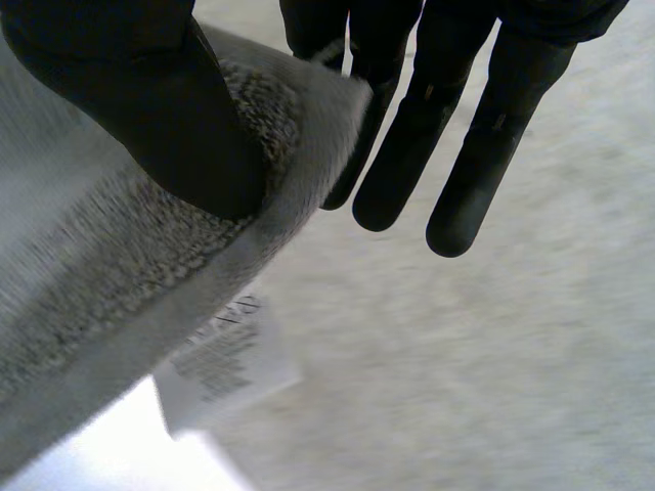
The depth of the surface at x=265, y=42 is 58.4 centimetres.
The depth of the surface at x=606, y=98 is 50.3 centimetres.
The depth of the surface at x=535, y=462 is 50.0 centimetres.
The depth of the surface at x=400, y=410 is 52.9 centimetres.
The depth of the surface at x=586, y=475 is 49.0 centimetres.
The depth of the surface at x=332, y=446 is 54.4 centimetres.
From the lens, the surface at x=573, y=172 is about 50.7 centimetres away.
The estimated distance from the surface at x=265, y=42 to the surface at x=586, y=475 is 71.2 centimetres.
